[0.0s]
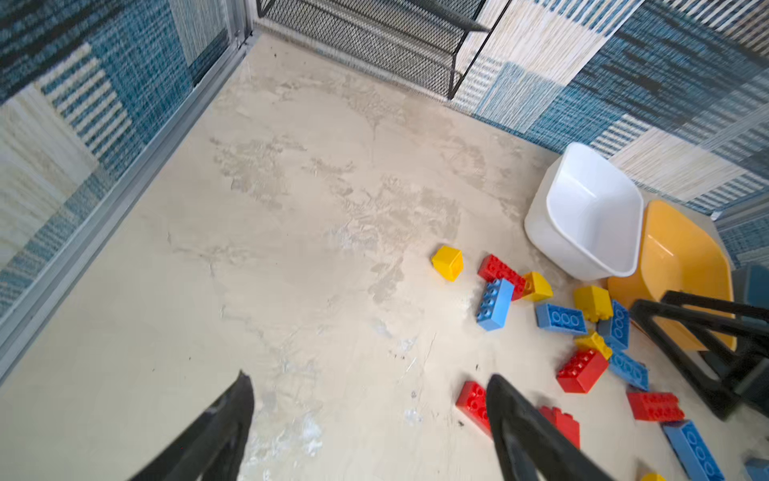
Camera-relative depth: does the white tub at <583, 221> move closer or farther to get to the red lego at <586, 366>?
closer

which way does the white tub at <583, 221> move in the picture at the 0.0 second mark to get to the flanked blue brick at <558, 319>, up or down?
down

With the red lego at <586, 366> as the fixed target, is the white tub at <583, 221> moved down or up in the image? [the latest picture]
down

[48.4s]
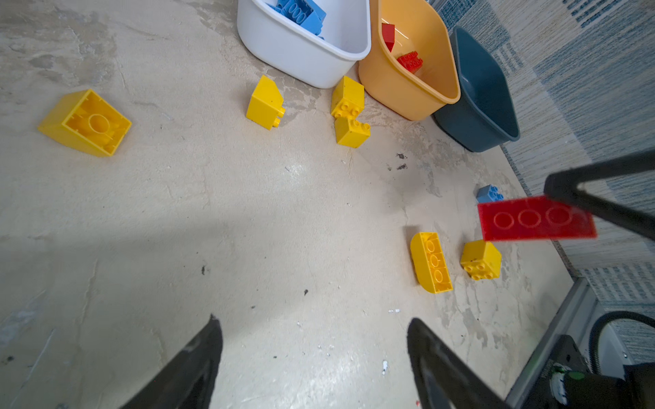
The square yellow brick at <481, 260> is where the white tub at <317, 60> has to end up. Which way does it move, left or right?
right

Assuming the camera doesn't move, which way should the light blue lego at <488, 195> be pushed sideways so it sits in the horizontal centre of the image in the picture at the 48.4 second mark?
left

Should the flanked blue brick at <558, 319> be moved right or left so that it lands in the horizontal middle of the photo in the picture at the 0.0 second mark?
left

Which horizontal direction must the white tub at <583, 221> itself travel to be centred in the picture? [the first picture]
left

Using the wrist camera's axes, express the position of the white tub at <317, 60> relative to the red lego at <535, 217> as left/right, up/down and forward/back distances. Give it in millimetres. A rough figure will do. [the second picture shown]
left 170mm, up 160mm, forward 80mm

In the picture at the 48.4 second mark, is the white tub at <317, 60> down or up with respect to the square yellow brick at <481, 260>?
up

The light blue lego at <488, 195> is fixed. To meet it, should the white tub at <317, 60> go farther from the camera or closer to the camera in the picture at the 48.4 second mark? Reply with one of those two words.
farther

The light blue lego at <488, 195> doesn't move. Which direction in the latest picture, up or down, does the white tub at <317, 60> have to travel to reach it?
down

